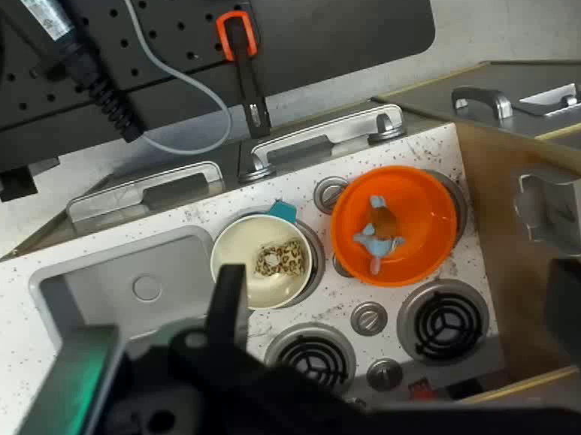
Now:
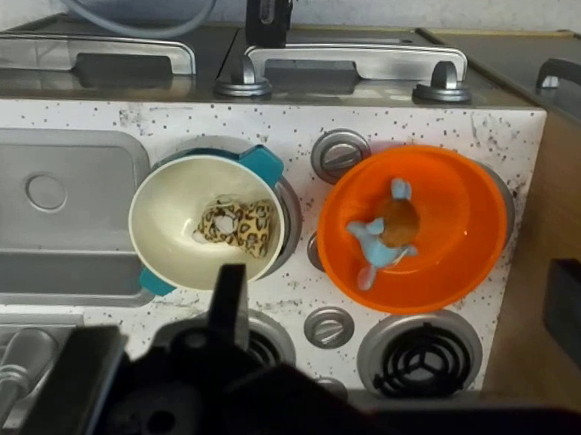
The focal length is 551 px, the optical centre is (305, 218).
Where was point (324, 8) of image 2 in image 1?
[298, 106]
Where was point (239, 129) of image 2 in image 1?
[262, 199]
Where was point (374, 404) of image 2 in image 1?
[422, 368]
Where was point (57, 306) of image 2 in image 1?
hidden
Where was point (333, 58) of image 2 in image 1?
[310, 137]
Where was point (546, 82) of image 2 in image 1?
[458, 104]
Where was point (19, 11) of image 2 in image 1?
[77, 183]
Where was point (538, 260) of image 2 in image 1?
[484, 217]
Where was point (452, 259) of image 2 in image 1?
[428, 235]
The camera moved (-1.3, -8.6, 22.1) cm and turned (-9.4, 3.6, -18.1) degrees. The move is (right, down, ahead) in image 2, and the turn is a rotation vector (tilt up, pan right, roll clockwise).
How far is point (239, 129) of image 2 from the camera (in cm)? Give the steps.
In image 1: (262, 199)
Lens distortion: small
Corrected for the turn = (262, 199) rotated by (9.4, -3.6, 18.1) degrees = (249, 90)
Shift in y = 90 - 129 = -39 px
Pixels from centre = 90 - 218 = -128 px
Depth = (focal length * move down - pixels from centre * move ahead) / shift = (551 * (-8.6) - (-128) * 22.1) / (-39) = (-4738.6 - (-2828.8)) / (-39) = -1909.8 / (-39) = 49.0 cm
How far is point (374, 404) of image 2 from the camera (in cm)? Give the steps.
In image 1: (422, 368)
Lens distortion: small
Corrected for the turn = (422, 368) rotated by (9.4, -3.6, 18.1) degrees = (347, 297)
Shift in y = 297 - 404 = -107 px
Pixels from centre = 297 - 218 = 79 px
Depth = (focal length * move down - pixels from centre * move ahead) / shift = (551 * (-8.6) - 79 * 22.1) / (-107) = (-4738.6 - 1745.9) / (-107) = -6484.5 / (-107) = 60.6 cm
